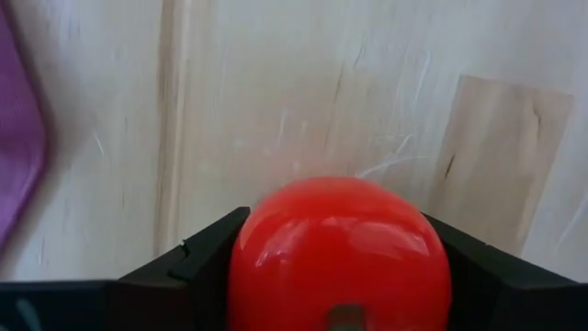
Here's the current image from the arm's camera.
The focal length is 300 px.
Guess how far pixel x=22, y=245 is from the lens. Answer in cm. 11.3 centimeters
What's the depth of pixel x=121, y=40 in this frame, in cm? 9.9 centimeters
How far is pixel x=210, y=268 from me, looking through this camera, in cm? 6.8 centimeters
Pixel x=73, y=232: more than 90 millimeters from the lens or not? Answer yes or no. yes
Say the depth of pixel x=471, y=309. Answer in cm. 6.7 centimeters
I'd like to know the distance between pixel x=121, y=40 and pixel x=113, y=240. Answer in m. 0.073 meters
